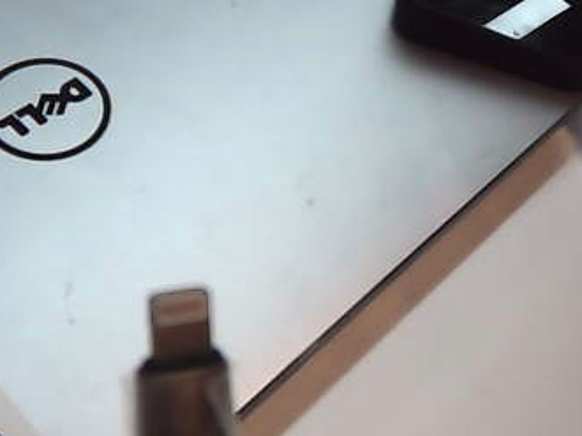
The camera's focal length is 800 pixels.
1. Tell me how far it is between point (207, 16) and point (133, 43). (Unit: centimeters)
approx. 2.9 cm
2. Next, the distance between point (524, 398) and point (318, 309). (Unit: centimeters)
approx. 7.4 cm
3. Find the depth of point (524, 398). (Unit: centimeters)
approx. 25.1 cm
4. Point (207, 16) vs point (272, 313): how much deeper into the scene is the first, in centimeters?
approx. 5.4 cm
